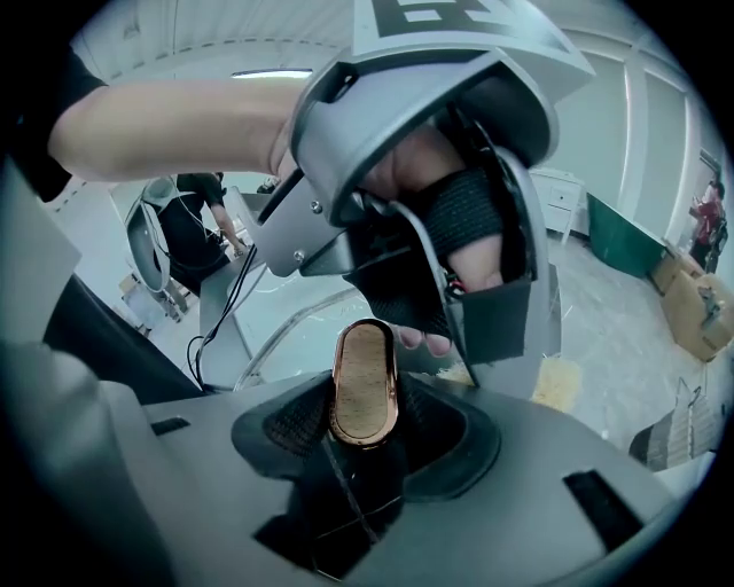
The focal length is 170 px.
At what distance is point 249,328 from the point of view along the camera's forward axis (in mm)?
261

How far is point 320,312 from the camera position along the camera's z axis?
23.3 cm

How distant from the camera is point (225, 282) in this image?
1.373 feet

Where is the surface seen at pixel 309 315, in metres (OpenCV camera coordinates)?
(-0.077, 0.035, 0.230)

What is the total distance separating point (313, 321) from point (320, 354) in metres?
0.052

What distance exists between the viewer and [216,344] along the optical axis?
23.4 centimetres

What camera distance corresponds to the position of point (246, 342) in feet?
0.764

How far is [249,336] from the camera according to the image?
24.4cm

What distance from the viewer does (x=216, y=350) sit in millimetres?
224

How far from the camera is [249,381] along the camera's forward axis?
16.4cm

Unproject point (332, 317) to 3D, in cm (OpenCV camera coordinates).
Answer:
(-4.4, 3.5, 22.5)

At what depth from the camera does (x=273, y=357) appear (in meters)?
0.189

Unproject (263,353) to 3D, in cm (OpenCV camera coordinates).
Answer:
(-12.4, 7.7, 18.6)
